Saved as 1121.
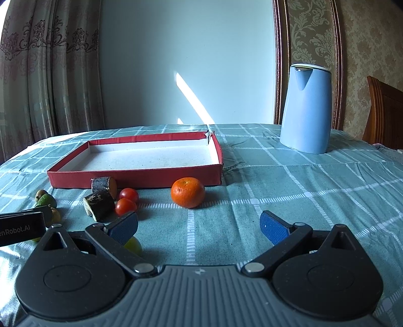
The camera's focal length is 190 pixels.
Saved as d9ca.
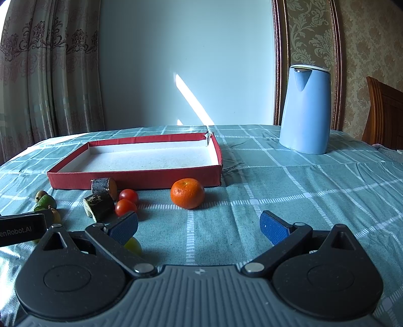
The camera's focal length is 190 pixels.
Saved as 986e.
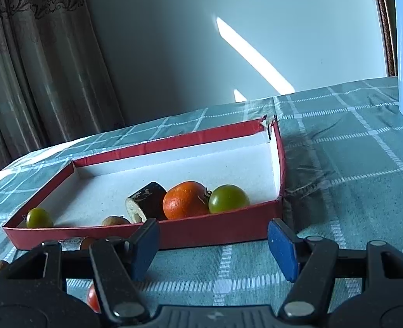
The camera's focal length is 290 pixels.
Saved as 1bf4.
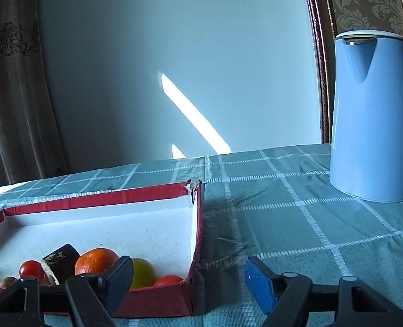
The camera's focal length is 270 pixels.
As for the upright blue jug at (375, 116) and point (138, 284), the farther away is the upright blue jug at (375, 116).
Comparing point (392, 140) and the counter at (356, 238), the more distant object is point (392, 140).
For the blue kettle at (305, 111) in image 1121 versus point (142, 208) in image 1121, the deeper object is the blue kettle at (305, 111) in image 1121.
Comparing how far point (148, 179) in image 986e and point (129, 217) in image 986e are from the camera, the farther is point (148, 179) in image 986e.
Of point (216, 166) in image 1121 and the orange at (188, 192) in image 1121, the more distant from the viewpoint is point (216, 166) in image 1121.
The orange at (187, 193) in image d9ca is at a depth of 23 centimeters.
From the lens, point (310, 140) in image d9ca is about 42 centimeters away.
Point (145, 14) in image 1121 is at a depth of 92 centimeters.
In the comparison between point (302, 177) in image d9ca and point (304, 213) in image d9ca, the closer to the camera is point (304, 213) in image d9ca.
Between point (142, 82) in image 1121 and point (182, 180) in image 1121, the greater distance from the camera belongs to point (142, 82) in image 1121.
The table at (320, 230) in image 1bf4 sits 27 centimeters from the camera.
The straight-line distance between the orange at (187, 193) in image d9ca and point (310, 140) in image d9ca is 36 centimeters.
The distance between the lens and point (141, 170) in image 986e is 41 centimeters.
